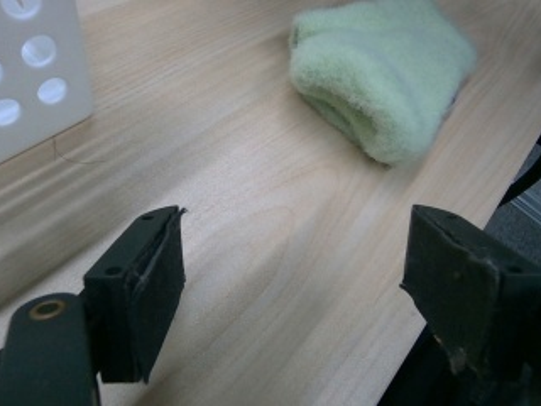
Is the spot at (71, 85) at less than 5 cm from the camera?
A. Yes
B. No
-> B
What's the distance to the spot at (372, 315) from the camera position?
A. 13 cm
B. 22 cm
-> A
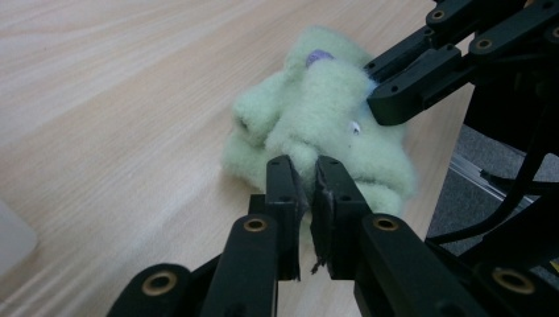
Is the spot at (400, 147) at less than 8 cm from the camera?
A. No
B. Yes
-> A
What's the distance to the spot at (143, 77) from the camera position?
A. 10 cm
B. 17 cm
-> B
